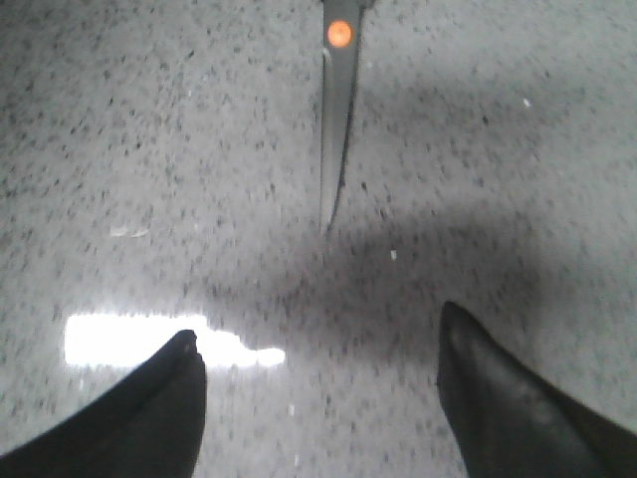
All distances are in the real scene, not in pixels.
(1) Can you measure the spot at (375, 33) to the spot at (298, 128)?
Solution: 5 cm
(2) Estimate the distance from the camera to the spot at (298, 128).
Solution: 21 cm
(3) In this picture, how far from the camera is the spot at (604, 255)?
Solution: 21 cm
